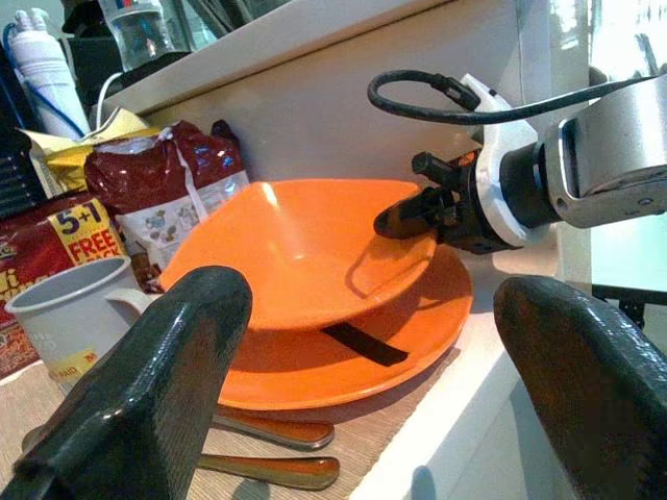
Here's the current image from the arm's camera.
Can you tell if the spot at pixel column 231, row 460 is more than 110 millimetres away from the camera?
yes

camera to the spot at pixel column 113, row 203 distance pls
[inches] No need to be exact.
approx. 17 inches

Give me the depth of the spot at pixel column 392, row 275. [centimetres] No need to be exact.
approx. 30 centimetres

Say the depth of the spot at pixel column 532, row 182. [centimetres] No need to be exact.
approx. 22 centimetres

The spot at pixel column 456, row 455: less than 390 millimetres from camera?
yes

